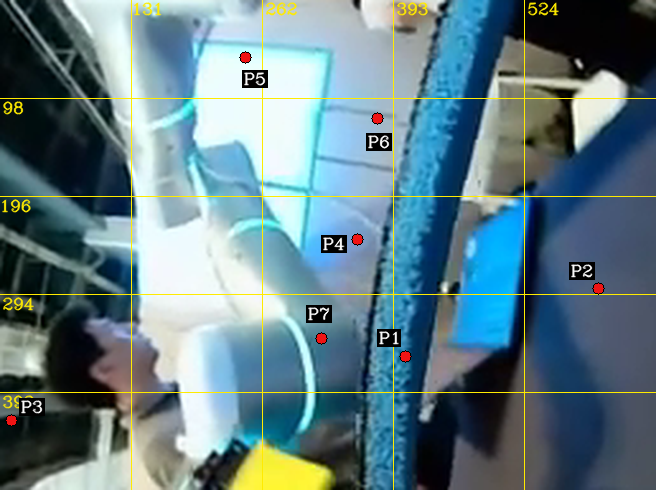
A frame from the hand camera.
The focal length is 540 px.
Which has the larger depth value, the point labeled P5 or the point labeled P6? The point labeled P6.
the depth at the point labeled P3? 5.37 m.
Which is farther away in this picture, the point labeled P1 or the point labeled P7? The point labeled P7.
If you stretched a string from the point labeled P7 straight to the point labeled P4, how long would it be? 1.75 m.
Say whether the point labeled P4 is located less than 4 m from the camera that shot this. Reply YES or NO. YES.
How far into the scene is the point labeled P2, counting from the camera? 0.52 m.
